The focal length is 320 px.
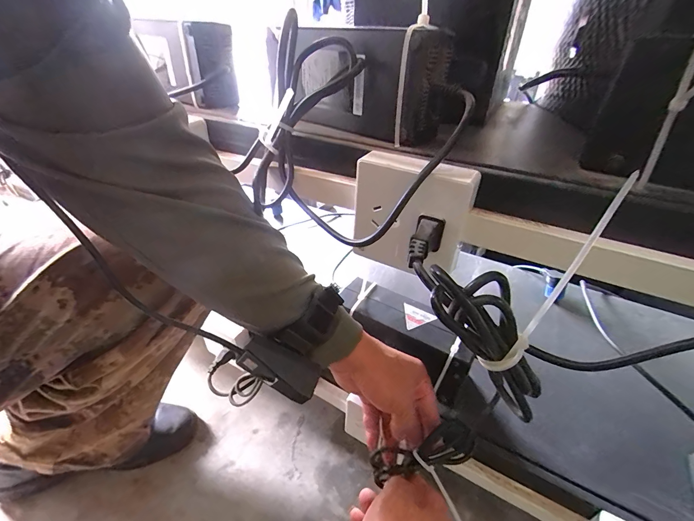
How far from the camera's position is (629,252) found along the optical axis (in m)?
0.196

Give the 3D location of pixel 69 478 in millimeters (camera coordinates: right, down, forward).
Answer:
(-408, 320, 477)

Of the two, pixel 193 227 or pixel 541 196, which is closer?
pixel 541 196

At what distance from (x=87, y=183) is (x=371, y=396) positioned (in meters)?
0.286

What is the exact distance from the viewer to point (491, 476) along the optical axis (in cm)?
36.4

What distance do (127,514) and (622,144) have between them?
762mm

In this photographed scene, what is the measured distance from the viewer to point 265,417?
1.855 feet

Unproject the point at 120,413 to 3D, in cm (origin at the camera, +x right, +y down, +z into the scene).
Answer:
(-28.4, 19.2, 40.8)

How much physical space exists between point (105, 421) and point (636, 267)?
0.565m

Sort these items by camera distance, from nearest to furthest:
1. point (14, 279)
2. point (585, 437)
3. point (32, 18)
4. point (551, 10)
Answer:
point (32, 18) < point (14, 279) < point (585, 437) < point (551, 10)

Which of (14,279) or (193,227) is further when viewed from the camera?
(14,279)

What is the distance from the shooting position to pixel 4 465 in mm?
421

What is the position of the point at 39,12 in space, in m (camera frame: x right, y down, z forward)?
(-0.156, -0.126, 0.165)

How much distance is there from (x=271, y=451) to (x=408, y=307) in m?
0.337

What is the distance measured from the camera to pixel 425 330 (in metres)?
0.382

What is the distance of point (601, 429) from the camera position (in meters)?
0.378

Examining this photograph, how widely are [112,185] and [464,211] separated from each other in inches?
9.14

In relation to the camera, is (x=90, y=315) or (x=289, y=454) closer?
(x=90, y=315)

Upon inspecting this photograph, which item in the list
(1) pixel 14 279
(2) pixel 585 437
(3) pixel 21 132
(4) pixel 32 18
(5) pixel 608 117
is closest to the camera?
(4) pixel 32 18

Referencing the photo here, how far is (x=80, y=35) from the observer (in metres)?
0.174

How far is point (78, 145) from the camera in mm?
194

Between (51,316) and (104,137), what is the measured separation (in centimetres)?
16.9

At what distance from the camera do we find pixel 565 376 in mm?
438
